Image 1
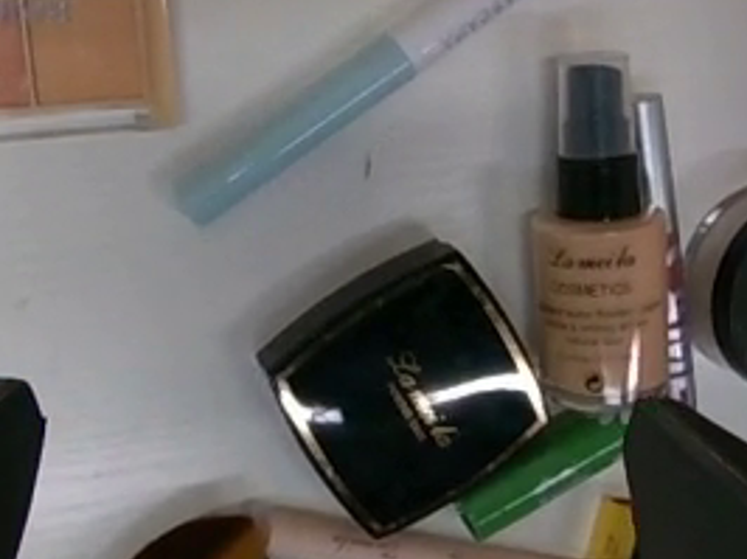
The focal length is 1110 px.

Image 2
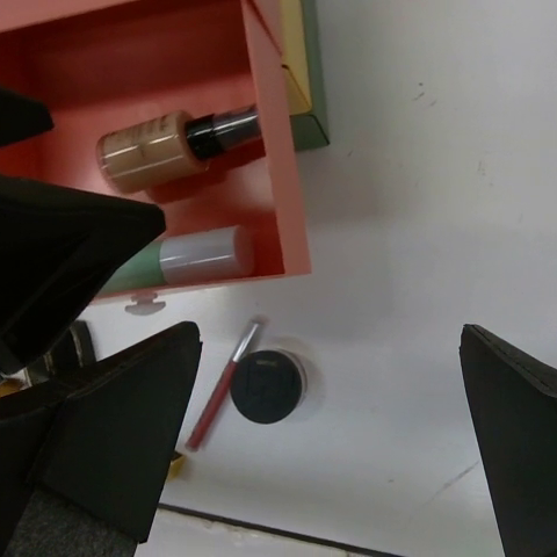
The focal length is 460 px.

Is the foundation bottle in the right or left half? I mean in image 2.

left

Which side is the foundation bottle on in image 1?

right

